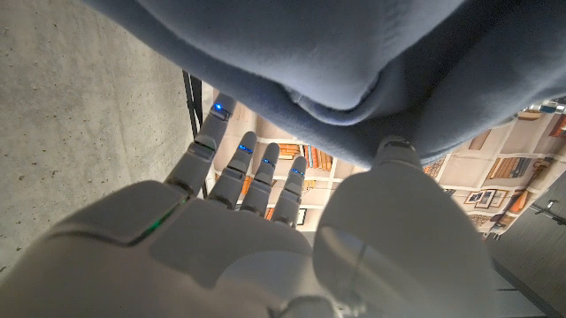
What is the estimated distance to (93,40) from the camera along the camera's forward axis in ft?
1.574

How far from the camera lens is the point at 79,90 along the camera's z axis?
17.69 inches

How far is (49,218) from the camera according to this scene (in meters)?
0.401

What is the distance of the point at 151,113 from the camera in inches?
30.00

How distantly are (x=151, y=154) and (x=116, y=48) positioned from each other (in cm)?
34.9

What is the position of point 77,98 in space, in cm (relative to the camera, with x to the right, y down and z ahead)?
(-45.9, -13.8, 44.6)

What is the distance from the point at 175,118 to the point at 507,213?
67.94 inches

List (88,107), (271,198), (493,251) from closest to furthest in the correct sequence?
1. (88,107)
2. (271,198)
3. (493,251)

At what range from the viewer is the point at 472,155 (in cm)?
86.0

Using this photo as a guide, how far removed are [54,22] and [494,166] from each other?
1528 mm

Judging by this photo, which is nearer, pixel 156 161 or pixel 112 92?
pixel 112 92

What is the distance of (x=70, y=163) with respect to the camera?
17.22 inches

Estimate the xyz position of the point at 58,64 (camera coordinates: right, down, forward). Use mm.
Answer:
(-451, -189, 401)

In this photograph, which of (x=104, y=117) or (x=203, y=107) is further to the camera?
(x=203, y=107)

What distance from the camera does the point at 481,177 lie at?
2.971ft

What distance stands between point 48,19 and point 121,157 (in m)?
0.333

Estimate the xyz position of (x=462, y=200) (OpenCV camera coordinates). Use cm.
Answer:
(89.3, 16.3, 95.2)

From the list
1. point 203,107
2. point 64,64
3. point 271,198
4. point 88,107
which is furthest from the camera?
point 271,198

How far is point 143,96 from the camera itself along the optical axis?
702 mm

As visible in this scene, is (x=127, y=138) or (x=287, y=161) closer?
(x=127, y=138)

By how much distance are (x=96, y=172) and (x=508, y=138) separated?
148.9 centimetres

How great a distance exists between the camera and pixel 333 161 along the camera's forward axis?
0.842 meters

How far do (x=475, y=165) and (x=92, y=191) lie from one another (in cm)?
141.4
